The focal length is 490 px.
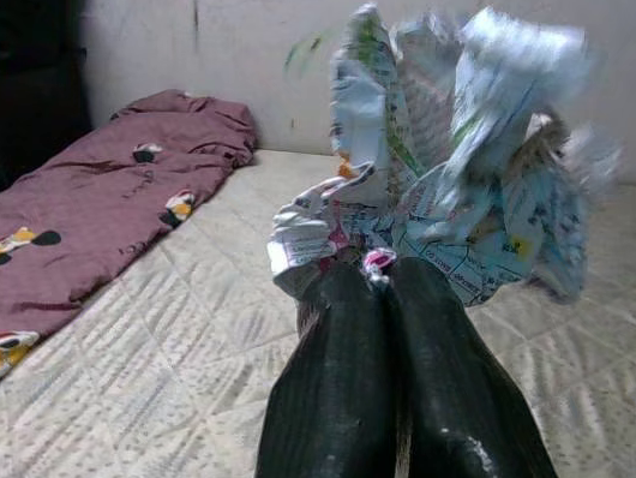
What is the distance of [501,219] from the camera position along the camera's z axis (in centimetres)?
12.5

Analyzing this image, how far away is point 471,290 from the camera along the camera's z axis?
12.7cm

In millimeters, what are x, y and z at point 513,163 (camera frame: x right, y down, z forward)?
(50, -19, 124)

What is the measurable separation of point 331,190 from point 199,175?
1.119 m

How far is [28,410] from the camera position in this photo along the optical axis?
622 mm

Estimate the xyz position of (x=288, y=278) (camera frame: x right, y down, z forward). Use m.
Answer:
(-0.007, 0.009, 0.109)

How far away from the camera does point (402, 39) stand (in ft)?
0.421

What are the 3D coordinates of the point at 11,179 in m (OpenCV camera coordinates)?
(-0.806, -0.155, 1.316)

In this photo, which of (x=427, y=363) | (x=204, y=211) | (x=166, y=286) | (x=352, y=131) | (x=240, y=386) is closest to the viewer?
(x=427, y=363)

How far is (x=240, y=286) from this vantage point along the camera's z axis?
0.844m

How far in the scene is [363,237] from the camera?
11.9 cm

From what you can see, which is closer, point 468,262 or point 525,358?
point 468,262

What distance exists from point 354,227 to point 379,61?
41mm

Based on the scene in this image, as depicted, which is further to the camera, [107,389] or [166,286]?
[166,286]

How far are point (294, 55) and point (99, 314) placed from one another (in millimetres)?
868

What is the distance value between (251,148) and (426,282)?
1305 mm

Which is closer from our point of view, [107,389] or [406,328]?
[406,328]

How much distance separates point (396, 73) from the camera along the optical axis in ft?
0.407

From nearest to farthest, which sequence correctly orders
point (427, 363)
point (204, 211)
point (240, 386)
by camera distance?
1. point (427, 363)
2. point (240, 386)
3. point (204, 211)

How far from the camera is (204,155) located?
4.125ft

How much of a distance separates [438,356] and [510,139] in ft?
0.247

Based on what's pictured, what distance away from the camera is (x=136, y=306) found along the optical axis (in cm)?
80.1
